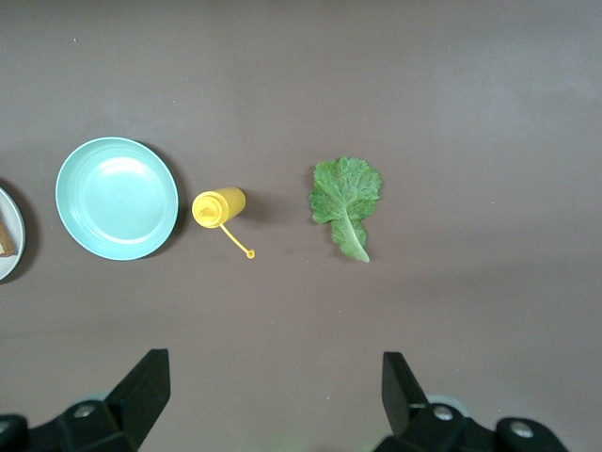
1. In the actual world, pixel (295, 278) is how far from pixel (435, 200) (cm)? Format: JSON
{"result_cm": 26.8}
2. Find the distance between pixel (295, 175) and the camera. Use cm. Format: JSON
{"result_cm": 59.8}
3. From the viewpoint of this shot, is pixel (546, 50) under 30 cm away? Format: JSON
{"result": false}
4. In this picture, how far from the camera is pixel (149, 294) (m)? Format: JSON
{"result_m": 0.637}
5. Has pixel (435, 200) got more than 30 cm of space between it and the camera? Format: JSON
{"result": true}
